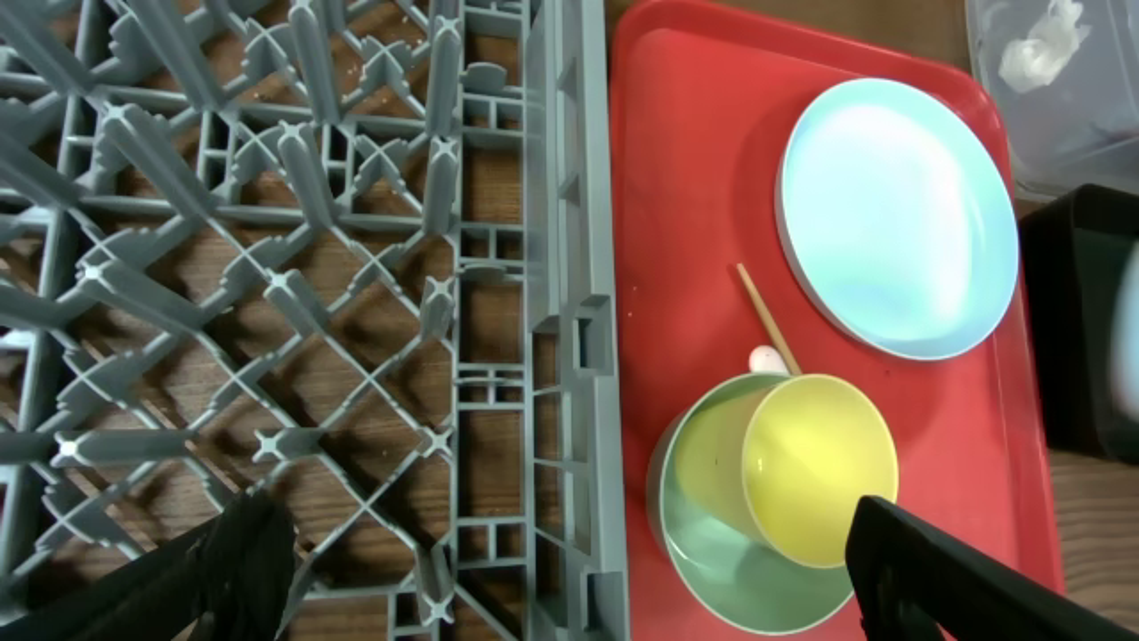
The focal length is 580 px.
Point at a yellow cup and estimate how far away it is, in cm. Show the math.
Location: (785, 451)
Edges: (742, 532), (843, 381)
Apparent span = √((843 − 742)² + (532 − 381)²) = 182 px
Real span ≈ 7.7 cm
Distance from the camera = focal length × real span / apparent span = 580 × 7.7 / 182 = 24.5 cm
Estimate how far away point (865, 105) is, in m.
0.378
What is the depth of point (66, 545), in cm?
23.1
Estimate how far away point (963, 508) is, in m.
0.356
